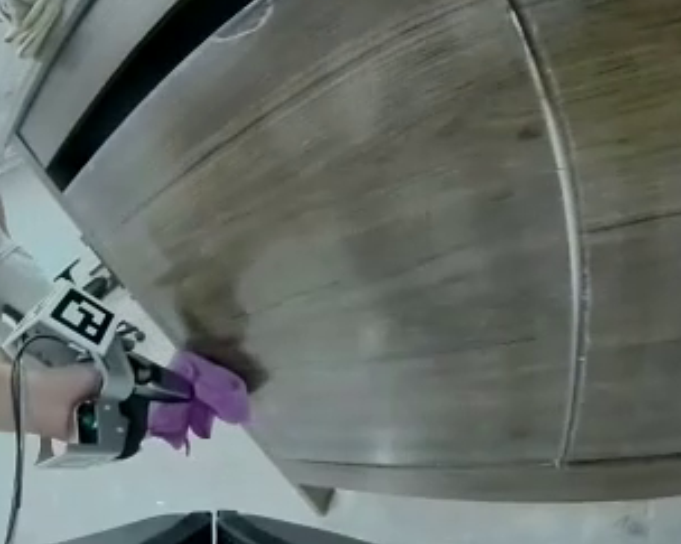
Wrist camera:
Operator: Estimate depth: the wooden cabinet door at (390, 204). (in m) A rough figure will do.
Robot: 0.22 m
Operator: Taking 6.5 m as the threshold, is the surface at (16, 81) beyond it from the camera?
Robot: no
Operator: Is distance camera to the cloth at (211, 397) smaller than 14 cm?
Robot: no
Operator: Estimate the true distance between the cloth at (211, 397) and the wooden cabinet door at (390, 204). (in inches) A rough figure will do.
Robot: 11 in
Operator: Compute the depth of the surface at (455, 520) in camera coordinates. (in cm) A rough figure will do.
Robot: 47 cm
